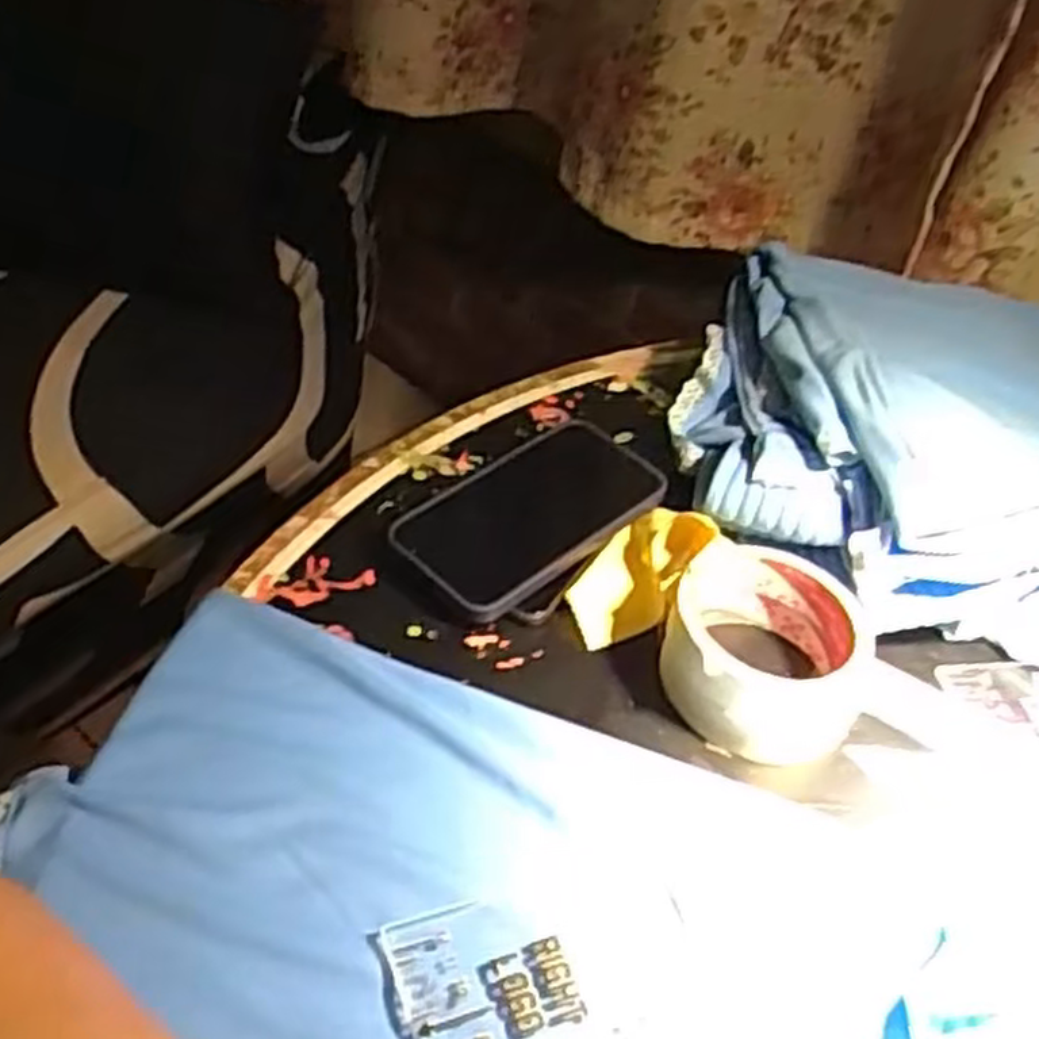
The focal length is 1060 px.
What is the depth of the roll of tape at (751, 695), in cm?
50.0
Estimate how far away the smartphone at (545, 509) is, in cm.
55.8
